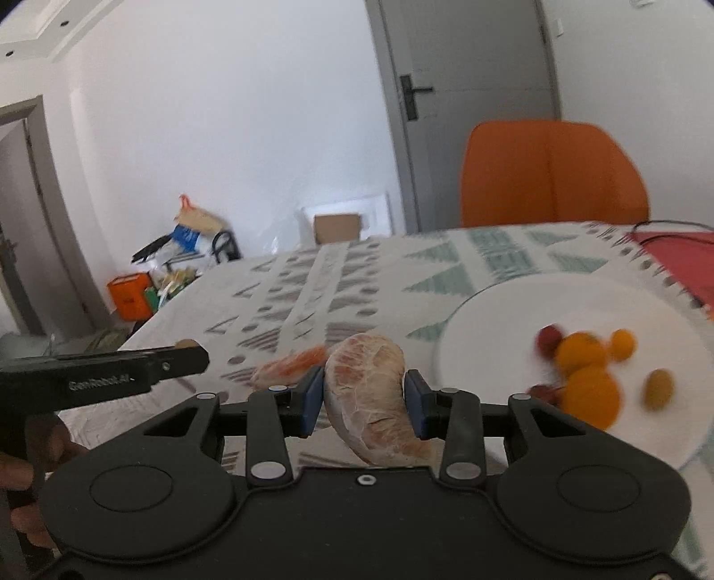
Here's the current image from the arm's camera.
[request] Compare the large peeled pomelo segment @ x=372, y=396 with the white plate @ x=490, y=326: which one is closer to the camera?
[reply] The large peeled pomelo segment is nearer.
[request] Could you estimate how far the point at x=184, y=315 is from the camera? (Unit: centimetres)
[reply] About 40.9 centimetres from the camera.
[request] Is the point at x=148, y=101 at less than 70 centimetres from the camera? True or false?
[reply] false
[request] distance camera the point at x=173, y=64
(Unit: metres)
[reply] I'd estimate 1.340 metres.
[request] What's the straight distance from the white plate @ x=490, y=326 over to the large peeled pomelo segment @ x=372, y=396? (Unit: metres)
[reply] Around 0.154 metres, point to point.
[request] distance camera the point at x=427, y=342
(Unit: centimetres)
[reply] I'd estimate 27.4 centimetres.
